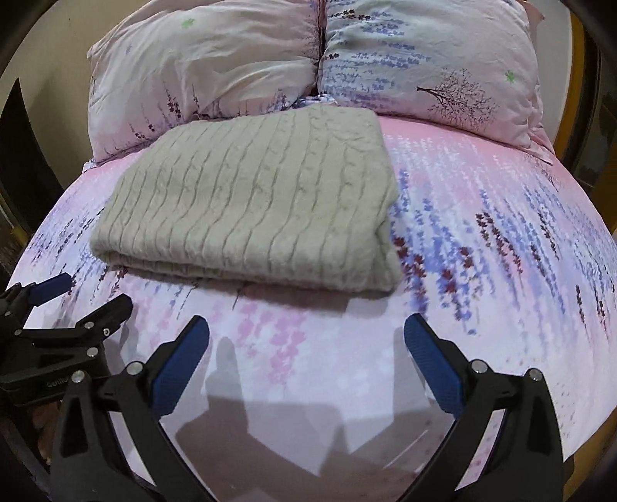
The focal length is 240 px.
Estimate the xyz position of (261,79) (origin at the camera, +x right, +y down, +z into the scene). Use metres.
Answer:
(-0.068, -0.256, 0.280)

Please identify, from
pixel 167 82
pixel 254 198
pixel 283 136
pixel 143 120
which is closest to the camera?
pixel 254 198

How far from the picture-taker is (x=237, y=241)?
124mm

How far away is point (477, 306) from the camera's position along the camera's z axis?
120 millimetres

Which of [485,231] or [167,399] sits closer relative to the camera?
[167,399]

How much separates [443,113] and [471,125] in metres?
0.054

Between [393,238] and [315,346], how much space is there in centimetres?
9.1

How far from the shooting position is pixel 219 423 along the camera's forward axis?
9.2cm

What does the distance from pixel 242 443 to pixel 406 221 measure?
180mm

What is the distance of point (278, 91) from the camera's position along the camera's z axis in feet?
0.977

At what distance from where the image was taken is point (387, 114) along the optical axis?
30.6 cm

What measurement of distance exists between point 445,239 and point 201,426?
0.650 ft

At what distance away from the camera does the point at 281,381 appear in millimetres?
106

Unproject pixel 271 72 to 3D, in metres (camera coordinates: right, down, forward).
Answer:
(-0.054, -0.265, 0.276)

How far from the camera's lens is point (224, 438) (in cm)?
8.7

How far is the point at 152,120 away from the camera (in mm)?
309

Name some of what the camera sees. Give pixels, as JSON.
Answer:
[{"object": "folded grey cable-knit sweater", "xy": [254, 197]}]

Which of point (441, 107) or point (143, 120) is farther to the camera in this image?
point (143, 120)
